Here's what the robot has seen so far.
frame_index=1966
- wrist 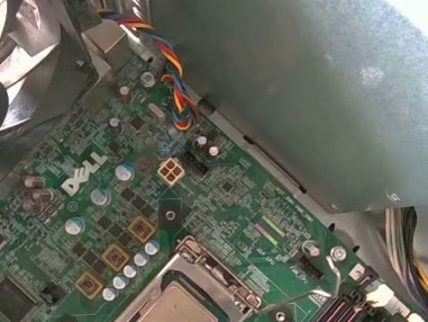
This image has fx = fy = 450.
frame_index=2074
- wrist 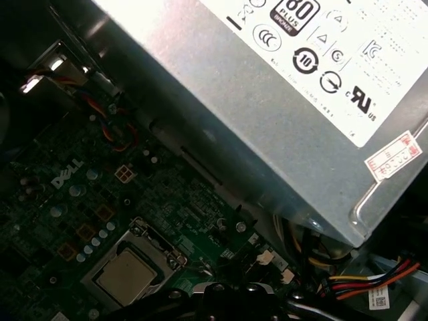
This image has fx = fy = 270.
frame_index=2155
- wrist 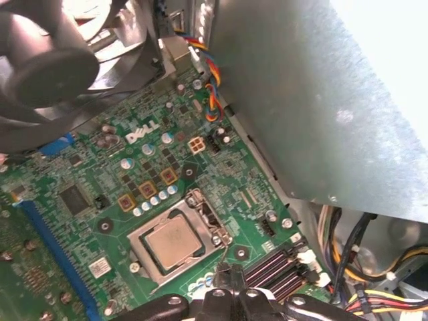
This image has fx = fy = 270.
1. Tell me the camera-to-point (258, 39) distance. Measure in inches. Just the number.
4.9
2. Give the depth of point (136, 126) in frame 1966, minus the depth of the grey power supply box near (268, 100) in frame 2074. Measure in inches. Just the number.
6.5
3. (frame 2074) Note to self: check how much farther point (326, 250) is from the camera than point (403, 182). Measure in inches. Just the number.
5.8
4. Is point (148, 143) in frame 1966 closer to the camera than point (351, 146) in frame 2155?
no
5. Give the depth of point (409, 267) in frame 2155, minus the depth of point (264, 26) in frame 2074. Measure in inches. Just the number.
6.4
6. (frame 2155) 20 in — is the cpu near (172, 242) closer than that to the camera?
yes
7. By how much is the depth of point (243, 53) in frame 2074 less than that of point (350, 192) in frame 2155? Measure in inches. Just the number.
2.5
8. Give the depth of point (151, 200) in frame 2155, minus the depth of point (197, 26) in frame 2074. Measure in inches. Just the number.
5.3
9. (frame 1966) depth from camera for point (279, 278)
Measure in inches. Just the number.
8.9
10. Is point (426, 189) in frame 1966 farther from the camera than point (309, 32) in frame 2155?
yes
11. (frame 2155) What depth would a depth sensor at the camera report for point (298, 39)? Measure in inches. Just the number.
3.8
